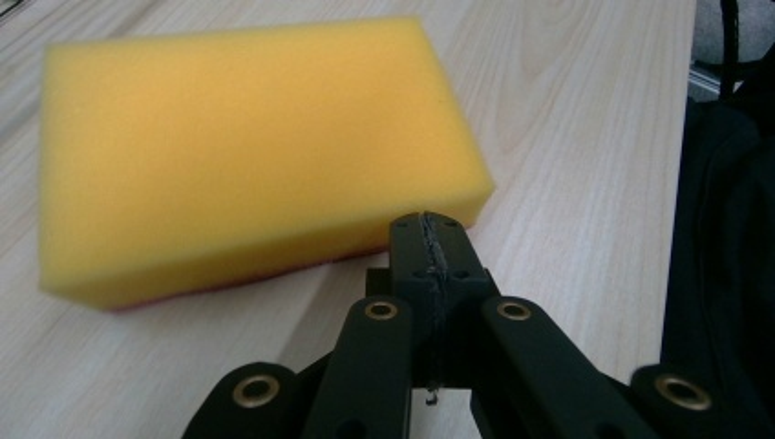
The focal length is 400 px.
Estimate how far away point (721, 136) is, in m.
0.248
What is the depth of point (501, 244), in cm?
13.6
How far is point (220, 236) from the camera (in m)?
0.094
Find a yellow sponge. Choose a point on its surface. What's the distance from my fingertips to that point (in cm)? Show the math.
Where the fingertips would meet: pixel (421, 246), depth ≈ 11.4 cm
Yellow sponge: pixel (244, 147), depth ≈ 10.4 cm
Ahead = object depth - fingertip depth = 10.4 - 11.4 = -1.0 cm
Right of the fingertips ≈ -4.7 cm
Down from the fingertips ≈ -2.7 cm
Straight-line distance = sqrt(ahead^2 + right^2 + down^2) = sqrt((-1.0)^2 + (-4.7)^2 + (-2.7)^2) = 5.5 cm
